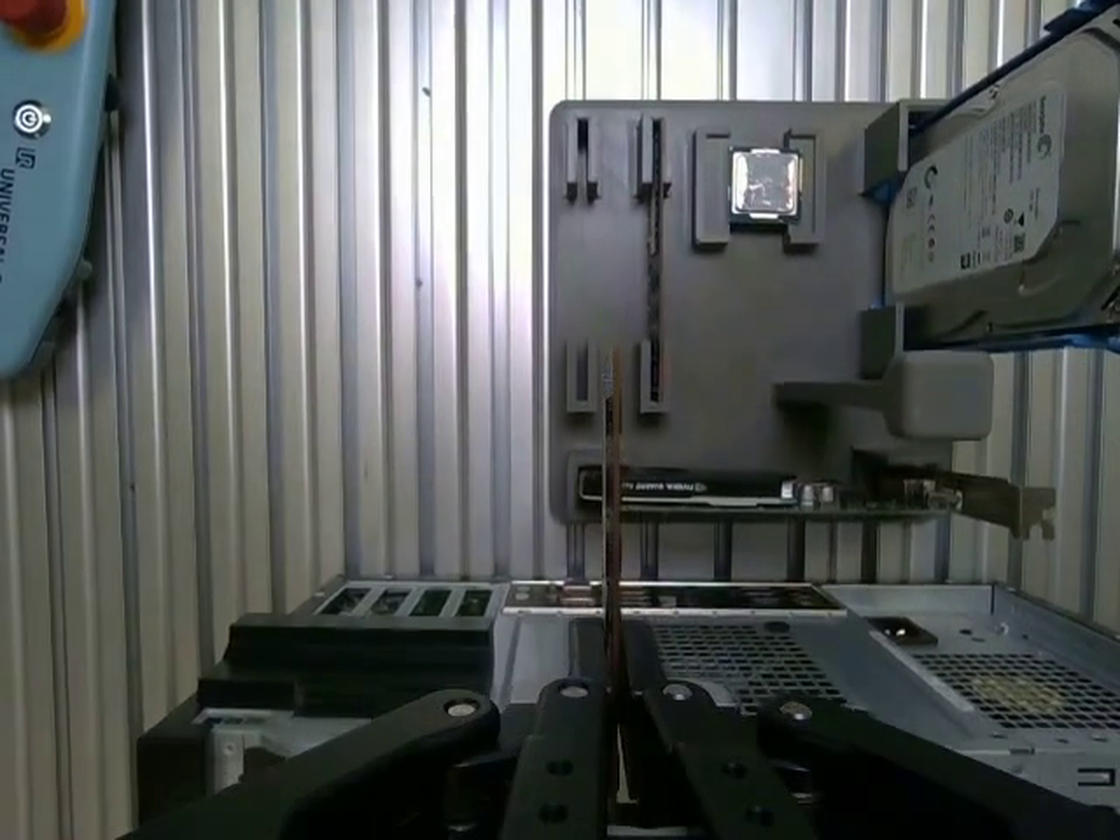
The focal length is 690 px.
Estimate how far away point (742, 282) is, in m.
0.35
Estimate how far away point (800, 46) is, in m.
0.35
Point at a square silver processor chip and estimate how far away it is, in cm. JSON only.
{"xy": [763, 174], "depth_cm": 33.8}
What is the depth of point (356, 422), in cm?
36.2
